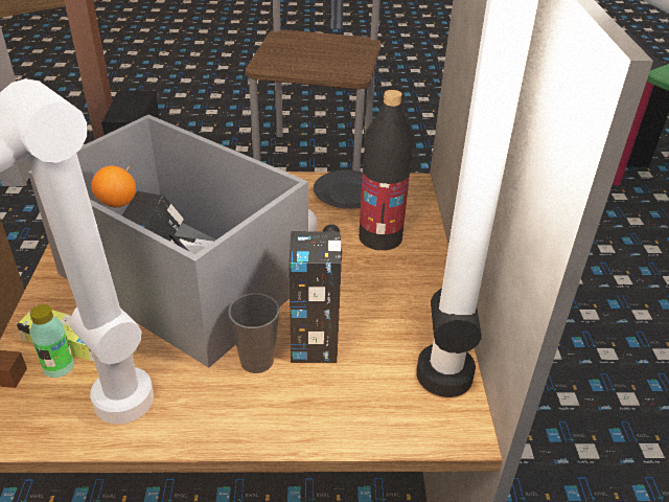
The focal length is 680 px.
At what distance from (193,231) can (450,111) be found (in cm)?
56.5

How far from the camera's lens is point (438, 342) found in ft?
3.217

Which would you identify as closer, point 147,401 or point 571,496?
point 147,401

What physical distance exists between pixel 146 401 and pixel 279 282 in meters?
0.297

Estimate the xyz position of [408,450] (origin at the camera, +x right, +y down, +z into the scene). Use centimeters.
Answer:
(10.5, 28.5, 97.0)

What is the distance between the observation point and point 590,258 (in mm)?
2312

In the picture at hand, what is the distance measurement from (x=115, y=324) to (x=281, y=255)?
0.327m

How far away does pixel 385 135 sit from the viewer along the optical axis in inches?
46.62

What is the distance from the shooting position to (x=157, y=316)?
1.097m

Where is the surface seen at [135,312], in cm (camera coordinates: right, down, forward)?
(-33.4, 10.3, 113.8)

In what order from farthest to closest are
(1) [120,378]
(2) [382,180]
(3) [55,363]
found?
(2) [382,180], (3) [55,363], (1) [120,378]

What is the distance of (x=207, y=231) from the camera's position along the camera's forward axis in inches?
52.84

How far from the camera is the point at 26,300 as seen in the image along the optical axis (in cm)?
119.1

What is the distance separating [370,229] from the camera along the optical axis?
130.8 cm

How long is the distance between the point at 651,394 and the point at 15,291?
1.702 meters

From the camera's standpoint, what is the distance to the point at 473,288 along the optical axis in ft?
3.057

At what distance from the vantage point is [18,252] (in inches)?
88.74

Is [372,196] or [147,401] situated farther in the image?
[372,196]

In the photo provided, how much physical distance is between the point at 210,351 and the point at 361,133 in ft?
4.918

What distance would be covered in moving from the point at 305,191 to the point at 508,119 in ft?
1.397

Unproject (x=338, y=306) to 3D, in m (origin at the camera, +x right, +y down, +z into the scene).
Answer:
(0.005, 0.084, 1.018)

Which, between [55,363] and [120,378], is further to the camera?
[55,363]

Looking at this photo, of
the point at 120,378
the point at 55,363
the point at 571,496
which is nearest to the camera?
the point at 120,378
